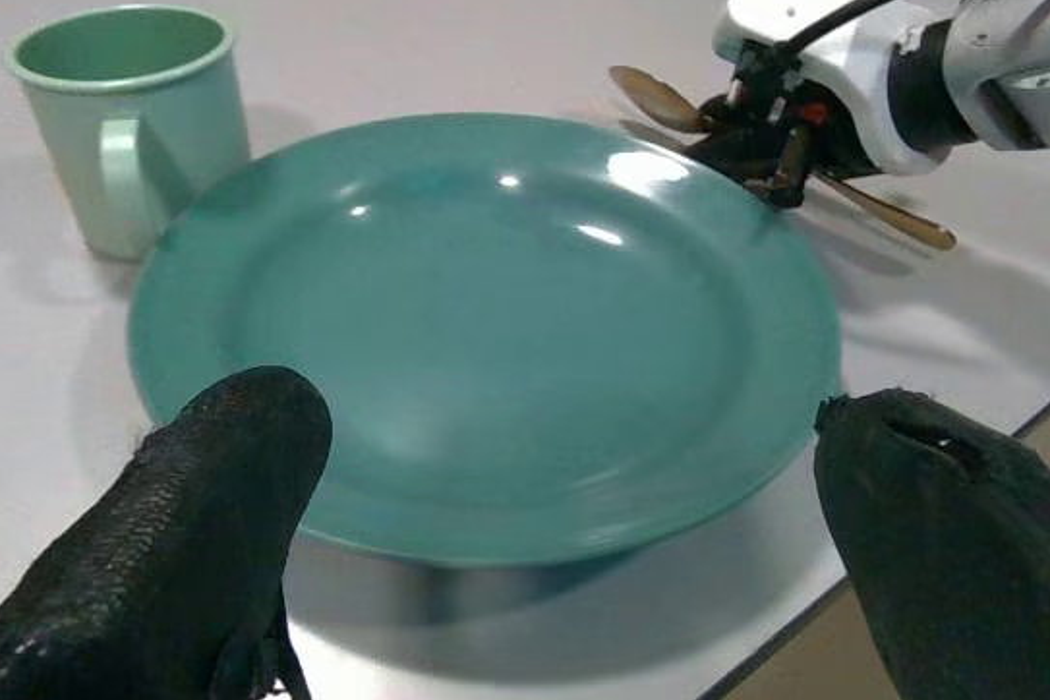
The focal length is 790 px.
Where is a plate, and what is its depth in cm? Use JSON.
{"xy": [565, 343], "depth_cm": 27.5}
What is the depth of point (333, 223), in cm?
31.1
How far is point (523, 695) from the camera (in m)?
0.192
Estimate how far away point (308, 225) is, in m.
0.306
